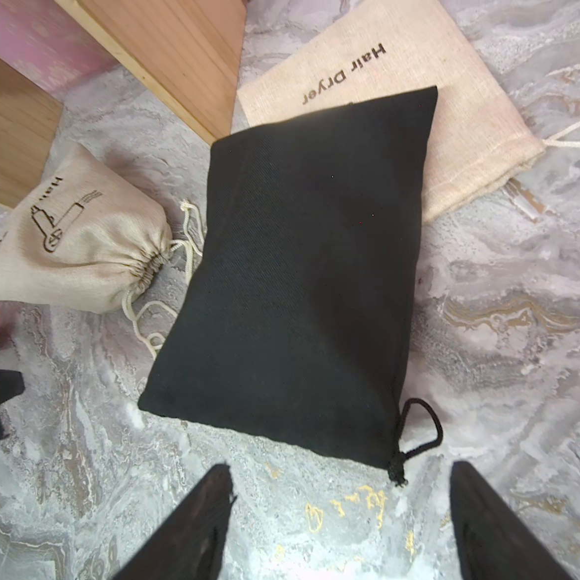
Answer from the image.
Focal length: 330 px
> From the camera's view, which of the two is not the leftmost: the beige pouch at pixel (396, 46) or the black drawstring pouch at pixel (283, 358)?
The beige pouch
> If the beige pouch at pixel (396, 46) and the black drawstring pouch at pixel (283, 358) exchange spots in this image, where does the black drawstring pouch at pixel (283, 358) sit relative to the beige pouch at pixel (396, 46), right or left?
Right
> Measuring in pixels up from the bottom edge of the photo, is the black drawstring pouch at pixel (283, 358) at a greater height than the beige pouch at pixel (396, 46)?
No
> If the gripper traveled in a straight line from the camera to each object, which trip would be longer, the black drawstring pouch at pixel (283, 358) or the beige pouch at pixel (396, 46)?
The beige pouch
